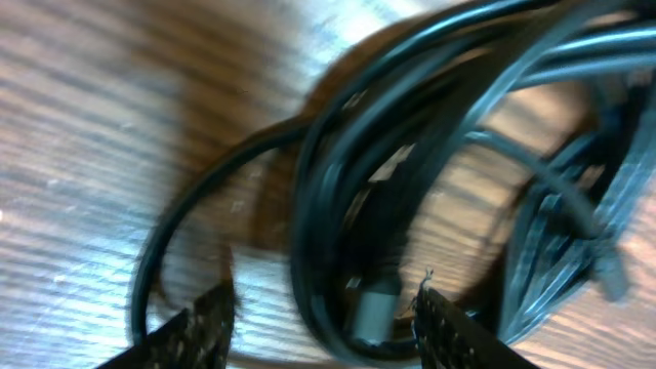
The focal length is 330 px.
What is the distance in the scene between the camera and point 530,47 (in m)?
0.079

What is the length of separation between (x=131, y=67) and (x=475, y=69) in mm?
82

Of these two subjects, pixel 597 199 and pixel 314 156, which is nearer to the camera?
pixel 314 156

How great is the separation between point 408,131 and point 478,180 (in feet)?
0.121

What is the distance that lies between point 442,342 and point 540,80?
71 millimetres

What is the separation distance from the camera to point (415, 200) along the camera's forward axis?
0.288 ft

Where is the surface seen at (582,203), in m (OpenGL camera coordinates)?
(0.082, -0.006, -0.107)

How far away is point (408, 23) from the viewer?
0.086 m

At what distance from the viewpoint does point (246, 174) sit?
8.8 centimetres

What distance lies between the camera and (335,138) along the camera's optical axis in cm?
8.3

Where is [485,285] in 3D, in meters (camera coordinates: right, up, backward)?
(0.057, -0.037, -0.121)

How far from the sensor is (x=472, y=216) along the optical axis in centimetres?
11.0

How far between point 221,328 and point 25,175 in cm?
5.9

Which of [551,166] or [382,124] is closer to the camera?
[382,124]

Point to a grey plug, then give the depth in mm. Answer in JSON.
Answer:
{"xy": [370, 306], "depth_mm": 91}

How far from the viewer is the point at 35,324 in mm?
87

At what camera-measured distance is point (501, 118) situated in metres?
0.102
